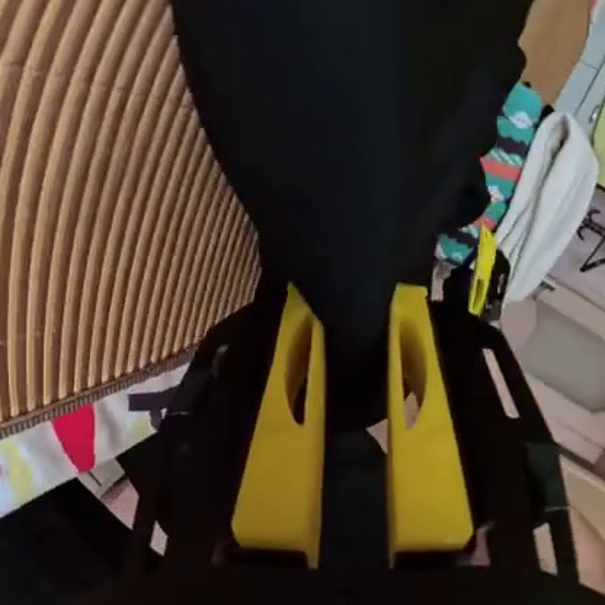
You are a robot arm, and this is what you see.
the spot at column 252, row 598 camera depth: 5 centimetres
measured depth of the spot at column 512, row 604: 4 centimetres
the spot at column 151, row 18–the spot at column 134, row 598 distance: 14 centimetres
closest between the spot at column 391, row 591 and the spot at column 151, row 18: the spot at column 391, row 591
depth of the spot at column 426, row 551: 6 centimetres
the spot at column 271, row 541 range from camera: 6 centimetres
